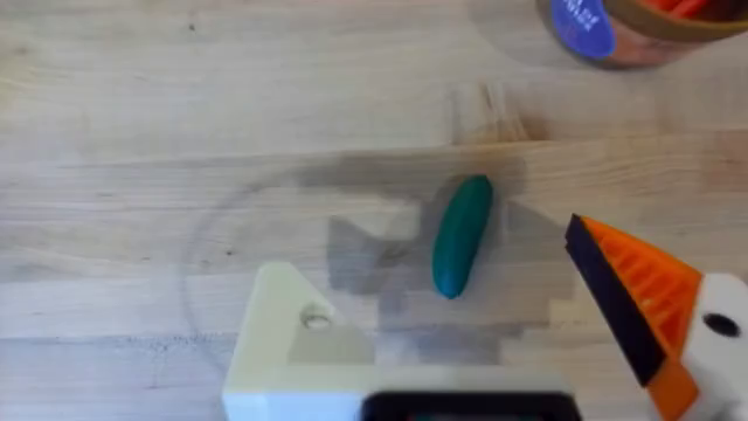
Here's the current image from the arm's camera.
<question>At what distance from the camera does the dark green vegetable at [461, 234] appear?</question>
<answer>About 29.2 cm</answer>
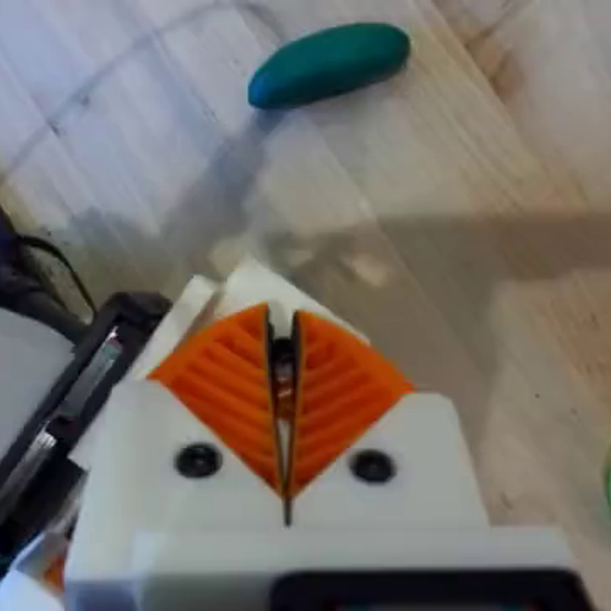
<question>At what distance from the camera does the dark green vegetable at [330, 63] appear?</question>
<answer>About 32.8 cm</answer>
